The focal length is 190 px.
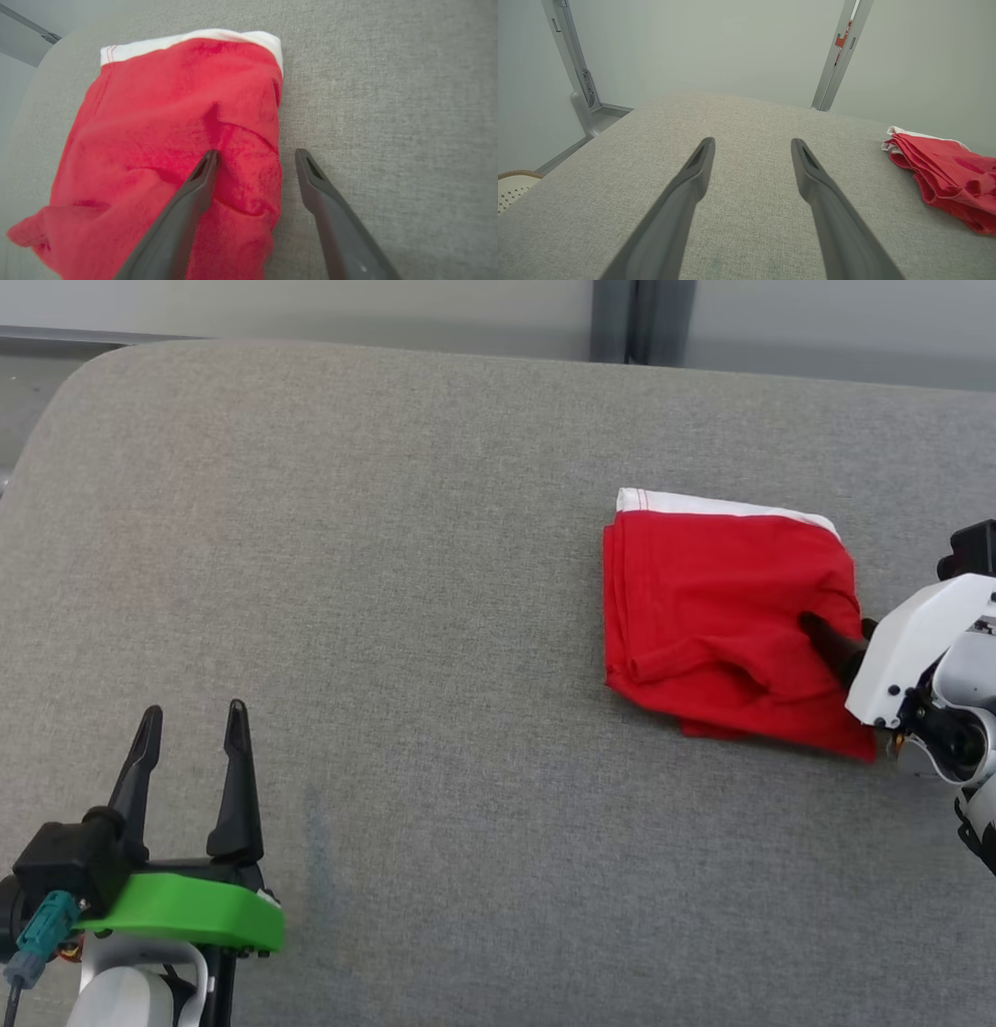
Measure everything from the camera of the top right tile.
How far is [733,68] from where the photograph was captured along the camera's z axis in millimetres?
722

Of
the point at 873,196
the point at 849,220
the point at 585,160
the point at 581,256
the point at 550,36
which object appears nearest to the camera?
the point at 849,220

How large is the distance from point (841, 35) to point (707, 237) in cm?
68.0

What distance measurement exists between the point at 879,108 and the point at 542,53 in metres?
1.095

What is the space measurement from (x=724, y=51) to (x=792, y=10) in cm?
26.4

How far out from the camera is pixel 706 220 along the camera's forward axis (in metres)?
0.191

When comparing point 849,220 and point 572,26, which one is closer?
point 849,220

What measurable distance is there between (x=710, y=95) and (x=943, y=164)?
16.50 inches

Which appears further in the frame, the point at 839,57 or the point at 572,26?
the point at 572,26

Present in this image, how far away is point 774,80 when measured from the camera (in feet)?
2.350

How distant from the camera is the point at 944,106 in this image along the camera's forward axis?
25.25 inches

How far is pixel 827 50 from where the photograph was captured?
2.061 feet

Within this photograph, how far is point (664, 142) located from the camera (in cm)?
28.5

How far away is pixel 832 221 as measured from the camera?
2.50 inches

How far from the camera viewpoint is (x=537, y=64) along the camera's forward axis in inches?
19.37

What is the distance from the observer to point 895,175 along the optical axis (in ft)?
0.867

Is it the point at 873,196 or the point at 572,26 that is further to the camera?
the point at 572,26

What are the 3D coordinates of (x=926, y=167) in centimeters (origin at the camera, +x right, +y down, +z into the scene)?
(22.9, 4.4, 23.1)

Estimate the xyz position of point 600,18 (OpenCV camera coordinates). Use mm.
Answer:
(-565, -445, 709)

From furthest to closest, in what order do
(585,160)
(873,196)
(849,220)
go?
(585,160)
(873,196)
(849,220)

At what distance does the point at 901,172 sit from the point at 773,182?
0.196 m

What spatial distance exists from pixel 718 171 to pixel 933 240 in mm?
251

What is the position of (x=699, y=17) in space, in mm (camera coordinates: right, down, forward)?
(-162, -399, 649)
